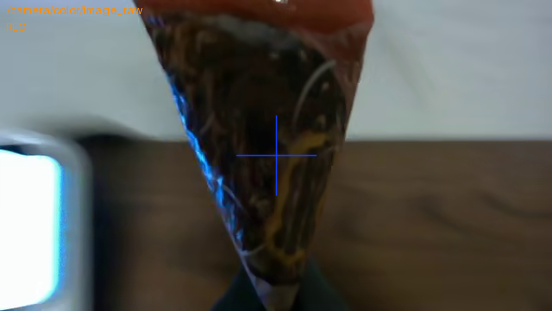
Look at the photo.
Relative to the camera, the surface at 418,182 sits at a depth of 28.5cm.
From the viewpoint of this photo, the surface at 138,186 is 23.6cm away.
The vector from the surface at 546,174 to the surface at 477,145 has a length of 8.2cm.
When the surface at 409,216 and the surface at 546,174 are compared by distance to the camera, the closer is the surface at 409,216.
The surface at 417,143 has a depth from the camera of 31.3cm.
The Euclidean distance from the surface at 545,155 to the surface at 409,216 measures 22.5cm.
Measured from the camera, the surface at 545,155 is 33.8cm away.
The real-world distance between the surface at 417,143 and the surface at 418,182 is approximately 5.1cm.
